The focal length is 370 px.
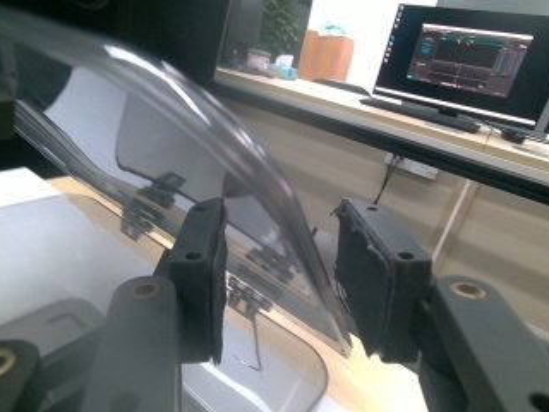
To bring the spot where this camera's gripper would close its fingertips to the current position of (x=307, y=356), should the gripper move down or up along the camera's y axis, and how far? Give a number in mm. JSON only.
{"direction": "down", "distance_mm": 69}

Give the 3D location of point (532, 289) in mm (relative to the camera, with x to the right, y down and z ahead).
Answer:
(799, 259, 1206)

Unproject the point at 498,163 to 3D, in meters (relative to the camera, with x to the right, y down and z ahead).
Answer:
(0.509, -0.096, 0.881)

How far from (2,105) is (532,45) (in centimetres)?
158.9

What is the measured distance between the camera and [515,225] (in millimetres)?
1182

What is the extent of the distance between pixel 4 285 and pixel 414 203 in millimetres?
1242

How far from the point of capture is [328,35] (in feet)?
13.112

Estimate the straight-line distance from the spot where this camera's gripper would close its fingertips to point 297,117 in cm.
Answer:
97.0

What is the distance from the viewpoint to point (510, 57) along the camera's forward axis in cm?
135.2

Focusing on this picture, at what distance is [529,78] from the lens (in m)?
1.333

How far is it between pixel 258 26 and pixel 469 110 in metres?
1.188

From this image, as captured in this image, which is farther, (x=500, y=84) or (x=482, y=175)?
(x=500, y=84)

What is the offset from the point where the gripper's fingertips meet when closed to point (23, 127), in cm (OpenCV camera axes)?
(-14.7, -5.2, 9.4)

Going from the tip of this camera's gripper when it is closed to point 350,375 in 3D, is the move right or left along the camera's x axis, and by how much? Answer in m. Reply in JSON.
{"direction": "right", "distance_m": 0.066}

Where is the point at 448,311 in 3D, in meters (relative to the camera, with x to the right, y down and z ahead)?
(0.028, 0.017, 0.063)

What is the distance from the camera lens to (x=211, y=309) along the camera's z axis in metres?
0.072

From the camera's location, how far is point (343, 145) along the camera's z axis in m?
1.370

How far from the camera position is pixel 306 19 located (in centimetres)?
407.7

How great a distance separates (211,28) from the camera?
1162 mm

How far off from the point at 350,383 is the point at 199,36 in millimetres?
1154

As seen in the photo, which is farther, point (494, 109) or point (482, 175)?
point (494, 109)

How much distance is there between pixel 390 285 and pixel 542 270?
4.486 feet

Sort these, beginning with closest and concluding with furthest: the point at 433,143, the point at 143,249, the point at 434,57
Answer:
the point at 143,249
the point at 433,143
the point at 434,57

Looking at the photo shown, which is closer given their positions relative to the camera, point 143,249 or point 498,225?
point 143,249

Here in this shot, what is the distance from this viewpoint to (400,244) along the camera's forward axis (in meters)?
0.078

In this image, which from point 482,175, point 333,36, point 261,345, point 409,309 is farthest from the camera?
point 333,36

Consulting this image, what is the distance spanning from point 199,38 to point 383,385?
1.158 m
